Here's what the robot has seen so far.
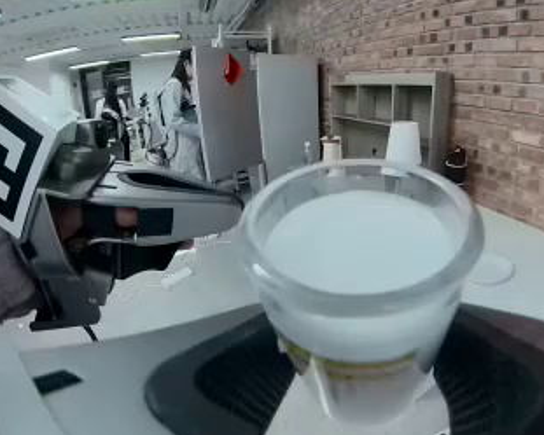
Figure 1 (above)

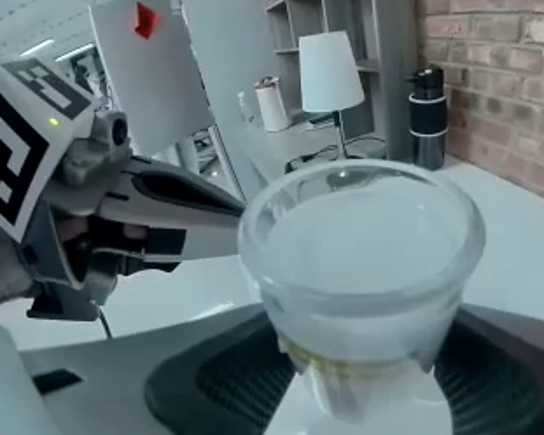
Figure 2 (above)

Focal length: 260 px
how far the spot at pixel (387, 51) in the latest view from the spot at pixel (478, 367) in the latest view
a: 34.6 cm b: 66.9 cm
b
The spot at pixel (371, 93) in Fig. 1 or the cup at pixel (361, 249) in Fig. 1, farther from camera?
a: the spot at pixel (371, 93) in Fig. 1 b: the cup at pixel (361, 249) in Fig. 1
a
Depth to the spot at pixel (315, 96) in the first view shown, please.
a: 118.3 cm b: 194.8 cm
b
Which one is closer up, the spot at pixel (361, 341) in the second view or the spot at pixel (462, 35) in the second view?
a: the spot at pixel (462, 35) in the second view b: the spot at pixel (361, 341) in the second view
b
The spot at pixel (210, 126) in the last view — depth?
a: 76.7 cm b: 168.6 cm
b
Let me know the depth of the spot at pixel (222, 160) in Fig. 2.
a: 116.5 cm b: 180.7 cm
b
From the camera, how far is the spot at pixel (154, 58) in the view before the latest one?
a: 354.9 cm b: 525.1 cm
b
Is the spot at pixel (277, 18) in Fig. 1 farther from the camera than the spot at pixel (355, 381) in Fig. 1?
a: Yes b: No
a
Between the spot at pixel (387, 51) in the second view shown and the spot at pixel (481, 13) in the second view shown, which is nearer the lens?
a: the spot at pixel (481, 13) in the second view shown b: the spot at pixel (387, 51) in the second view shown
a
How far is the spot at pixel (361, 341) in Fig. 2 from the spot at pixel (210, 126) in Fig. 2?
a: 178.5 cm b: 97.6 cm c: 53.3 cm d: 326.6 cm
a
